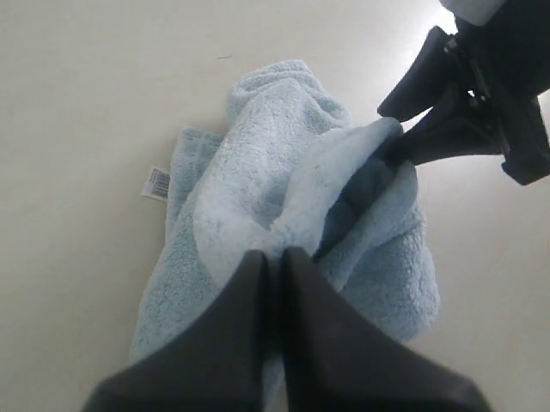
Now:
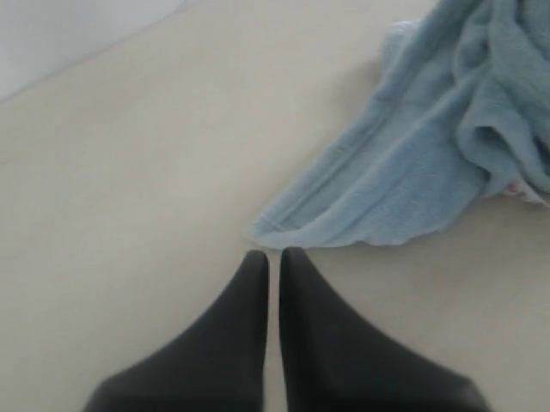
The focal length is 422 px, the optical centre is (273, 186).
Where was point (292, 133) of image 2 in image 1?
[119, 132]
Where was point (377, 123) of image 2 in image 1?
[217, 137]
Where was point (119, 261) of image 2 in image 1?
out of view
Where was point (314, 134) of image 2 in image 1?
[145, 137]
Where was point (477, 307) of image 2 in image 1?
hidden
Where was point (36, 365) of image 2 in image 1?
out of view
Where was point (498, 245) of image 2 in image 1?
hidden
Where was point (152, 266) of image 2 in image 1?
out of view
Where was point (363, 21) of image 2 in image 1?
[214, 25]
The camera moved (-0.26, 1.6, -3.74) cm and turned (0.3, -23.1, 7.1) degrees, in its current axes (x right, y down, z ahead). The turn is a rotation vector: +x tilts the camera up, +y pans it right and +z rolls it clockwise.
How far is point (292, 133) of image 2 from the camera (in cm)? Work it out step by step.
Same point in image 1: (119, 132)
Lens distortion: small
Without the rotation = (119, 132) rotated by (-0.3, 23.1, -7.1) degrees = (290, 146)
Parallax in y = 146 - 133 = 13 px
Pixels from centre = 146 - 186 = -40 px
Depth = (focal length * move down - pixels from centre * move ahead) / parallax = (422 * 1.6 - (-40) * (-3.74)) / 13 = (675.2 - 149.6) / 13 = 525.6 / 13 = 40.4 cm
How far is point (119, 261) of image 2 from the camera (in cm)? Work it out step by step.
Same point in image 1: out of view, so can't triangulate
Depth by eye ~ 34.4 cm
